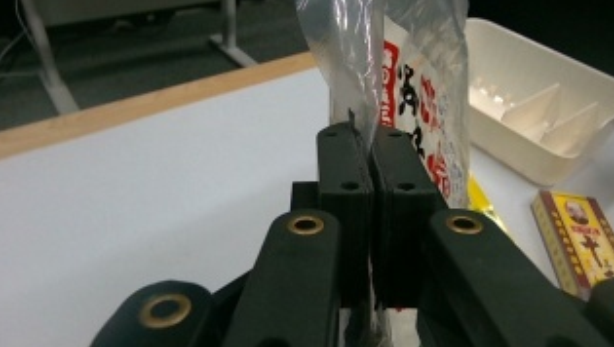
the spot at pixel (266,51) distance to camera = 84.1 inches.
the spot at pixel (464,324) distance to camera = 2.4 inches.
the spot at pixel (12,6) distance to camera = 71.3 inches.
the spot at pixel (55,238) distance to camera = 13.6 inches.
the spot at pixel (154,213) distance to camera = 14.8 inches.
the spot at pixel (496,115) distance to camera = 21.5 inches.
